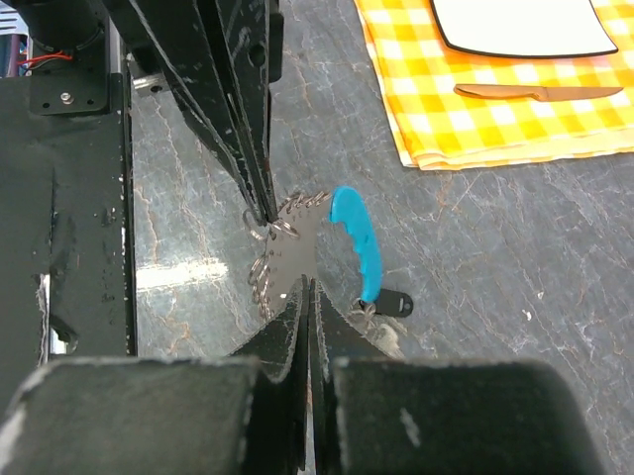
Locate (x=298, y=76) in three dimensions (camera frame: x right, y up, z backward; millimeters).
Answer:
(-18, 177, -422)

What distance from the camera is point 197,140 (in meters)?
0.384

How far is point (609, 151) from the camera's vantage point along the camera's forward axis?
0.427 meters

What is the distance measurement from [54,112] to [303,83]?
0.812ft

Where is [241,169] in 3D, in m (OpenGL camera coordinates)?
(-0.034, 0.031, -0.175)

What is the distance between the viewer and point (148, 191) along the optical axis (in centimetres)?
36.2

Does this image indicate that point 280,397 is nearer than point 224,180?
Yes

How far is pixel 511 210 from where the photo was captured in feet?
1.298

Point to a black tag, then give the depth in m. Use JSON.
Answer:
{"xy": [396, 302], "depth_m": 0.350}

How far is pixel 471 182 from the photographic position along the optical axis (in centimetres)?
40.1

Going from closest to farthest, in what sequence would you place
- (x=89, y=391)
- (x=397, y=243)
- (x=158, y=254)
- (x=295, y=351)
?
(x=89, y=391) < (x=295, y=351) < (x=158, y=254) < (x=397, y=243)

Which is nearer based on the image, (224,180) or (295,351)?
(295,351)

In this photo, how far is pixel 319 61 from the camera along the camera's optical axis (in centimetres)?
43.2

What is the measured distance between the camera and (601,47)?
0.453 m

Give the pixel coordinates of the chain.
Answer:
(277, 227)

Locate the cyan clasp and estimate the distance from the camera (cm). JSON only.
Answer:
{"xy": [358, 240], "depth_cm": 29.4}

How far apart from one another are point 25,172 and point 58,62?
0.121m

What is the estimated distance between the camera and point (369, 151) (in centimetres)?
40.0

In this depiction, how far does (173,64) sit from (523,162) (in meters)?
0.386

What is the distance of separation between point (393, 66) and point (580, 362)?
0.352 meters
